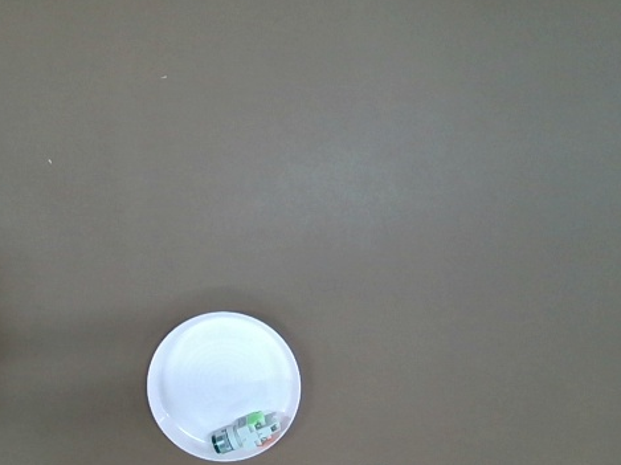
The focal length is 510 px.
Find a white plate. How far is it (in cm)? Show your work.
Position in the image: (223, 366)
Endpoints: (147, 386), (299, 386)
Span in the image = 299 − 147 = 152 px
Actual span ≈ 18.4 cm
Distance = focal length × actual span / span in the image = 510 × 18.4 / 152 = 61.7 cm
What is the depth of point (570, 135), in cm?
59.6
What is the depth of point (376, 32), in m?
0.588
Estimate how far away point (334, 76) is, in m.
0.593
